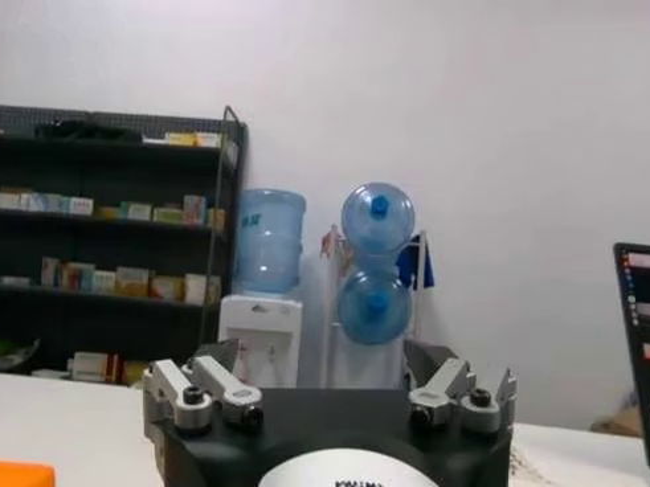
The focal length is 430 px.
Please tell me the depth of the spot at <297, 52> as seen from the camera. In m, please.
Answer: 1.995 m.
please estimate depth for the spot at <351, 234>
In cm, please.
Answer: 160.1 cm.
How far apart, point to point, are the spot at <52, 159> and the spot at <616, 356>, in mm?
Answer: 2671 mm.
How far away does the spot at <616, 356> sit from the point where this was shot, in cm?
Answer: 194.2 cm.
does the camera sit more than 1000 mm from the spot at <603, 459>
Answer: No.
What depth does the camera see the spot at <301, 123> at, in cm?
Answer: 198.4 cm.
